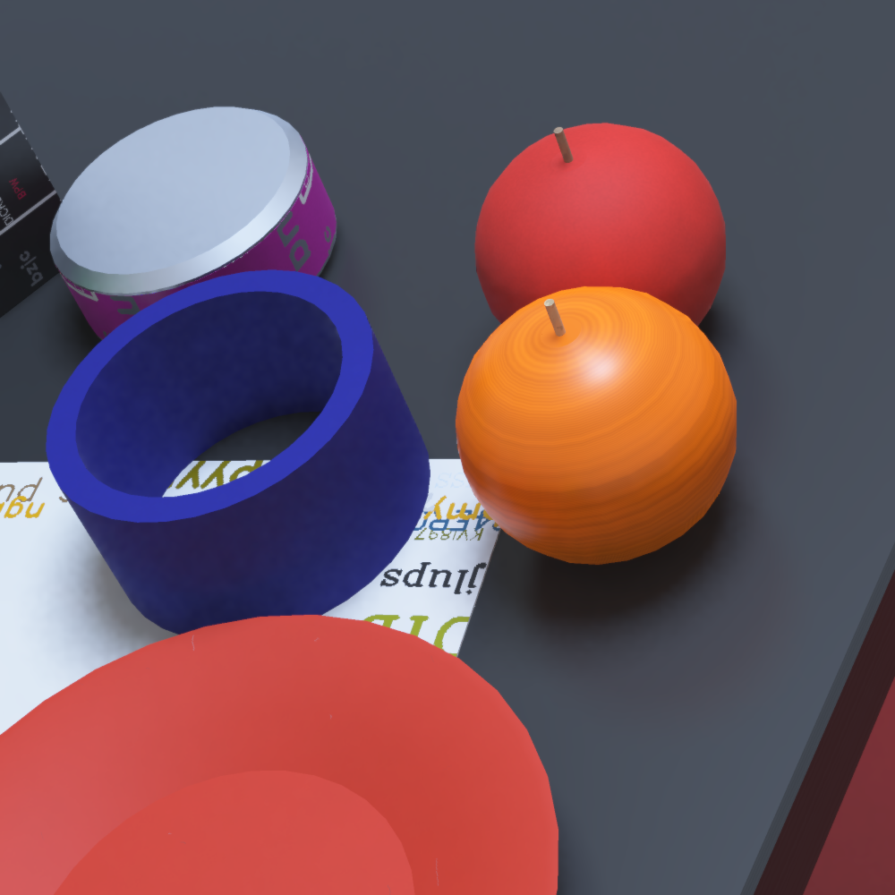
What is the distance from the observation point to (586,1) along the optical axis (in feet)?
2.549

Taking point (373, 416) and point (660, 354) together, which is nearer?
point (660, 354)

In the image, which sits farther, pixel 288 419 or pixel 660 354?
pixel 288 419

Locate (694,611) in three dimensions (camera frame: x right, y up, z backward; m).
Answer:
(0.061, -0.041, -0.578)

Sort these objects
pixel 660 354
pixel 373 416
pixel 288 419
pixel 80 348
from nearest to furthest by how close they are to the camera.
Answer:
pixel 660 354 → pixel 373 416 → pixel 288 419 → pixel 80 348

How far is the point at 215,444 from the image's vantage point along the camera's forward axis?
2.228 ft

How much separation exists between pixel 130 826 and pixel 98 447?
0.112m

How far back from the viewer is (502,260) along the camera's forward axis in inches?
24.26

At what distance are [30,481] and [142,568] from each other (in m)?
0.098

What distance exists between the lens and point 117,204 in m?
0.717

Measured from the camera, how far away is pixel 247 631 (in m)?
0.595

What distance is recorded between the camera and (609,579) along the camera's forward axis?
59.4cm

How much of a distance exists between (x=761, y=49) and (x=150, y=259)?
202 millimetres

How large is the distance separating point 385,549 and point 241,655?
0.167 ft

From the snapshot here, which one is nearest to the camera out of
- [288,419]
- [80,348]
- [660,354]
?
[660,354]

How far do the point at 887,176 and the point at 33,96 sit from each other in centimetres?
33.2

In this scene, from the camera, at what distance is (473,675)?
56.0 centimetres

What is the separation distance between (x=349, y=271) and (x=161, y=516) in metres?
0.151

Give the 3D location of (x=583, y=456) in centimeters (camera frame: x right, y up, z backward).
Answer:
(3.2, -0.2, -55.3)

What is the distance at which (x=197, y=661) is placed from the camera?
0.596 meters

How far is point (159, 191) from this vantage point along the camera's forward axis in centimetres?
71.5

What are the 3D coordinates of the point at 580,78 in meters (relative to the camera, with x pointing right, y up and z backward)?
(0.043, 0.118, -0.748)
